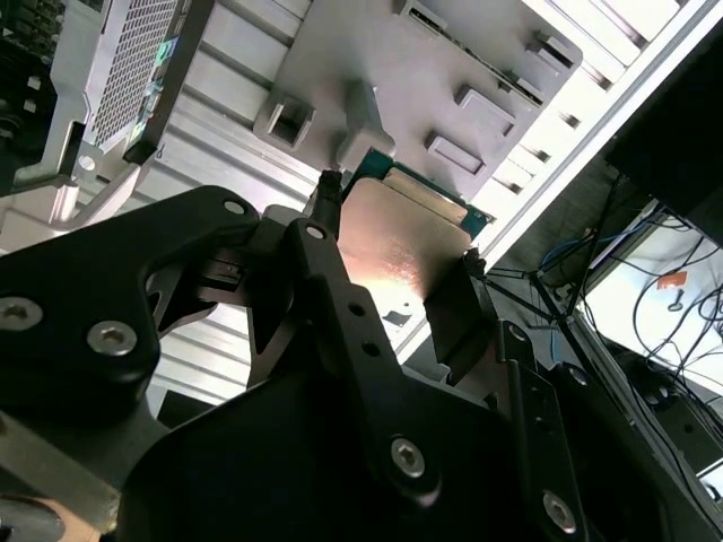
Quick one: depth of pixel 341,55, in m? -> about 0.370 meters
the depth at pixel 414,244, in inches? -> about 5.6 inches
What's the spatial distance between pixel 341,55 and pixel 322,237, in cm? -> about 31.1 centimeters
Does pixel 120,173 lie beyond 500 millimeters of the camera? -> no
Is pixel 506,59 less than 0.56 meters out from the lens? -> yes
